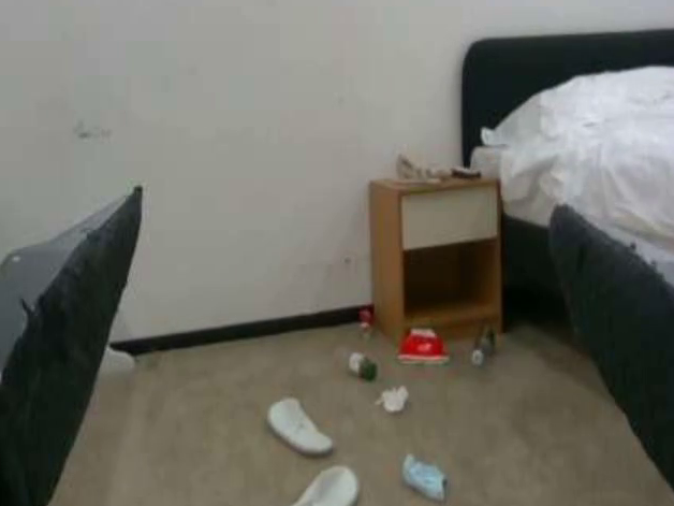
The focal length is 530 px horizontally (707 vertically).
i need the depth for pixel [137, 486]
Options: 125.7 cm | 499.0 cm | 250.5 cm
125.7 cm
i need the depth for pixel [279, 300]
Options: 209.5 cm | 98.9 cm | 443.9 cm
209.5 cm
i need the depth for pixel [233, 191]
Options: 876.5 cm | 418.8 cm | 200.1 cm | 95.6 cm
200.1 cm
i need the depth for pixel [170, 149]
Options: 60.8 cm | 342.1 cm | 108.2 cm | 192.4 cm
192.4 cm
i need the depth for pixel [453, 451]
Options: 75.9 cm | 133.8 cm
133.8 cm
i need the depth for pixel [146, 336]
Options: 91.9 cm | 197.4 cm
197.4 cm
